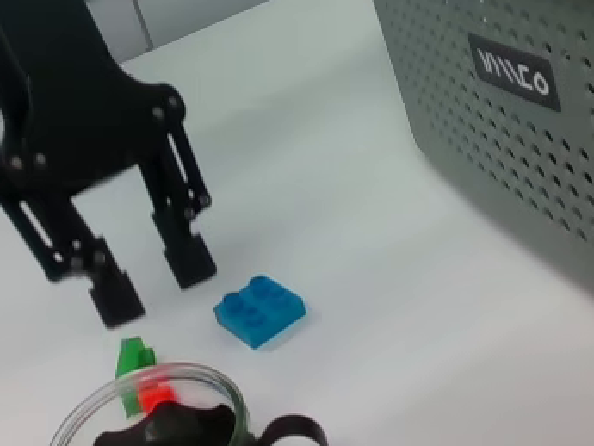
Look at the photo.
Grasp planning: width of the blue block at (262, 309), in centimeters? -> Around 3.4 cm.
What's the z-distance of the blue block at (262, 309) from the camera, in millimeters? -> Around 497 mm.
